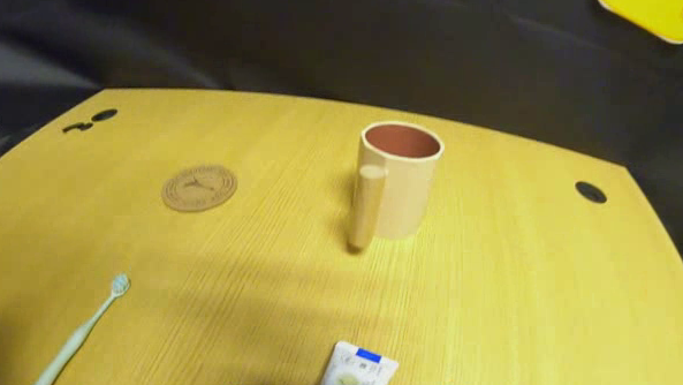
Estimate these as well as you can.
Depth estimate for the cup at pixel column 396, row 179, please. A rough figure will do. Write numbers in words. thirty-two centimetres
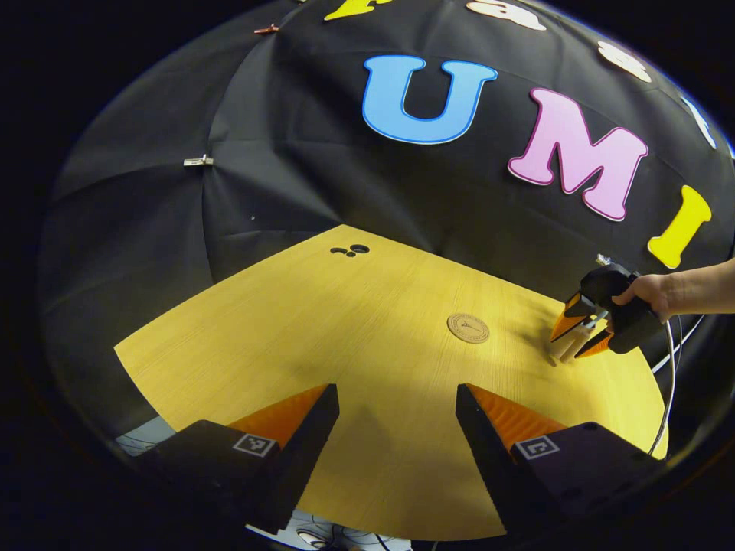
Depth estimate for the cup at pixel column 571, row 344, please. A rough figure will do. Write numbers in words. thirty-two centimetres
